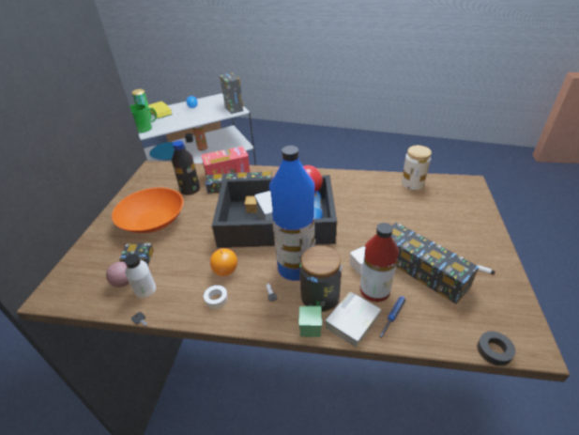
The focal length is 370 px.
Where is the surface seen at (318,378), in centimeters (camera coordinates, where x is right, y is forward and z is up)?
(11.9, 152.8, -66.0)

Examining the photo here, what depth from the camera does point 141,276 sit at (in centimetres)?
78.7

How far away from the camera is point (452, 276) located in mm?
744

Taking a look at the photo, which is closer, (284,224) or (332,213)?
(284,224)

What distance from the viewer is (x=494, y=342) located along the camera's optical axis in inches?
27.51

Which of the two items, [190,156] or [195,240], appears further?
[190,156]

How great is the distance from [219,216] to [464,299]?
58.6 cm

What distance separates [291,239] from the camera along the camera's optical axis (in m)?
0.76

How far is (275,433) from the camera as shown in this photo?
1.38 m

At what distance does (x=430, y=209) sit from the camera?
3.333ft

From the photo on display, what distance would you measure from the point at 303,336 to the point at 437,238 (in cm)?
43.6

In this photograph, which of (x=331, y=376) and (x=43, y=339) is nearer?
(x=43, y=339)

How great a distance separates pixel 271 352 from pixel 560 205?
2007 mm

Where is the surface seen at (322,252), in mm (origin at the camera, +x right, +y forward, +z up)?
(65, 741, -69)

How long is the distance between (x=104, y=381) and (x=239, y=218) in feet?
2.19

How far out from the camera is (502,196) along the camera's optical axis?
2.39 meters

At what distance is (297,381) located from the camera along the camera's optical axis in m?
1.52
